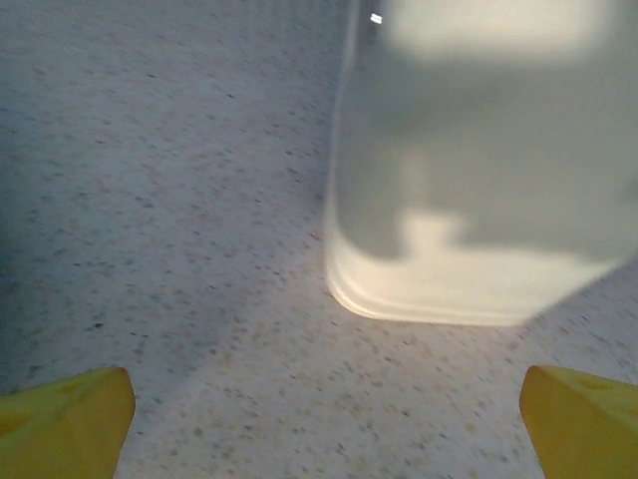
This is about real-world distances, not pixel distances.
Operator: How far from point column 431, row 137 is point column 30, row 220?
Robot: 19.9 centimeters
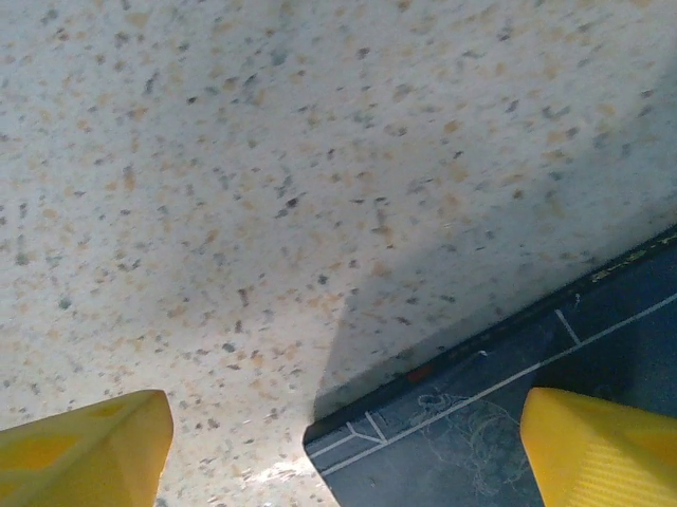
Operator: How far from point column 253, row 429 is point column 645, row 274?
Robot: 10.3 centimeters
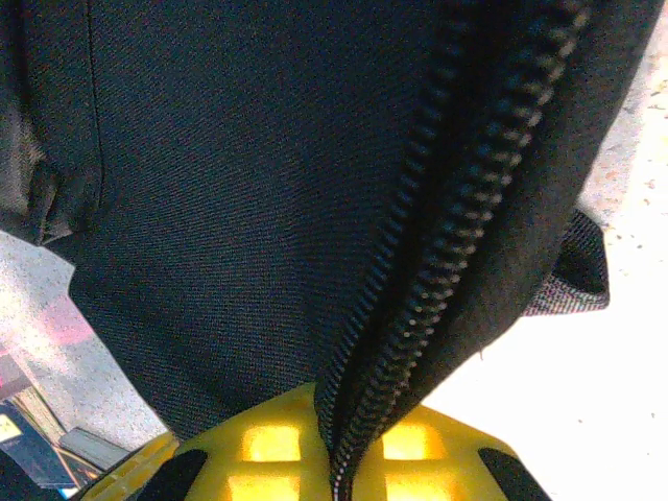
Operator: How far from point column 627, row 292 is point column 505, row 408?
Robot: 6.5 centimeters
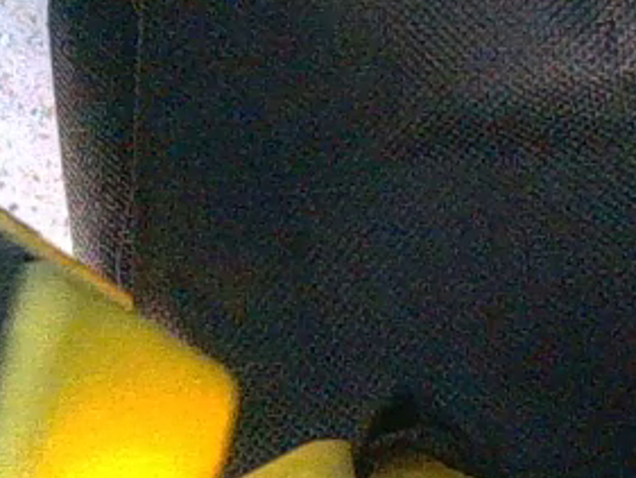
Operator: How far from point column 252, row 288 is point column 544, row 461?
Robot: 5.6 centimeters
